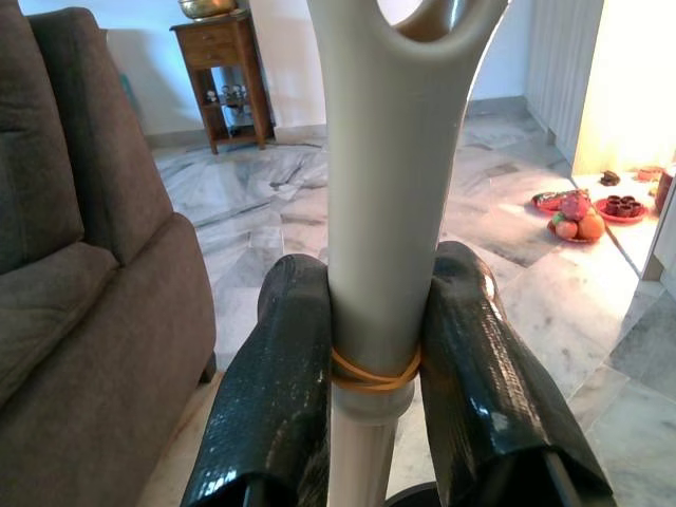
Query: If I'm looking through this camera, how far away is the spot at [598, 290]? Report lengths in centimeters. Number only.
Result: 117.6
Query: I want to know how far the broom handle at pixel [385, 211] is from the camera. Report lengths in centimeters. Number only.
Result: 6.9
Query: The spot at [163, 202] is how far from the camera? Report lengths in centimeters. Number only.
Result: 82.8
